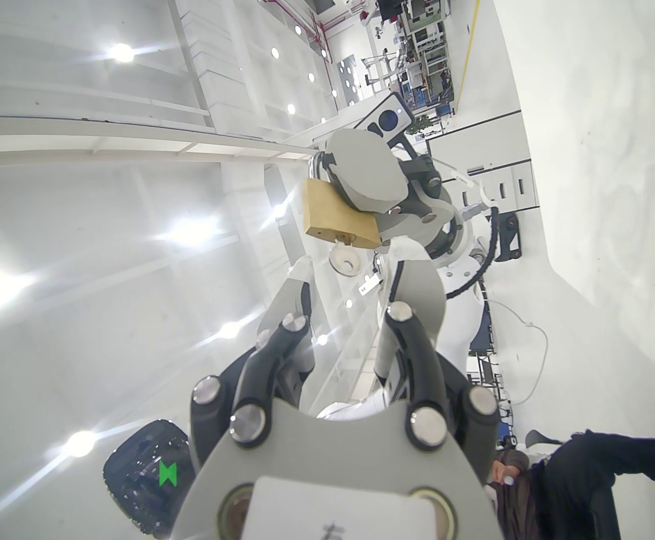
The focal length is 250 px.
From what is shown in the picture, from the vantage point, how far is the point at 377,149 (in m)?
0.190

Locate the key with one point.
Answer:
(345, 262)

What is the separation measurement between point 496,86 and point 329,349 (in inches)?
204.32

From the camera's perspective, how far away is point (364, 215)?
192 millimetres

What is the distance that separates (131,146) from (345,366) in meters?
5.505

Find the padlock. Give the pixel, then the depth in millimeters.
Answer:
(332, 217), 168 millimeters

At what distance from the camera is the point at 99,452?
218.1 cm

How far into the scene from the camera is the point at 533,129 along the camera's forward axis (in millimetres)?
434

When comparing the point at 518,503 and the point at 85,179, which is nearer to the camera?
the point at 518,503

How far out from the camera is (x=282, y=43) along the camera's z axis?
228.10 inches

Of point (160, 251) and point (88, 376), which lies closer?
point (88, 376)

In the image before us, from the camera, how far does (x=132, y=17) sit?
314.5 cm

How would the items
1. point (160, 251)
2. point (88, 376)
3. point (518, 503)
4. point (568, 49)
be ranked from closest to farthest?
point (568, 49)
point (518, 503)
point (88, 376)
point (160, 251)

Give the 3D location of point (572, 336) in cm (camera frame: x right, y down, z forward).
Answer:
(196.7, 66.9, 195.4)

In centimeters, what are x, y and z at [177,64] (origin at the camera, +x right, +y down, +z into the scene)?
(-248.3, -302.9, 365.2)

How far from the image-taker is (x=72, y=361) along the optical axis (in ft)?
7.298

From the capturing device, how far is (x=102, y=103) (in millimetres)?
2695

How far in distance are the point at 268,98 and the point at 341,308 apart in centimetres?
495.2

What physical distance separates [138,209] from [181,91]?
2.096 meters
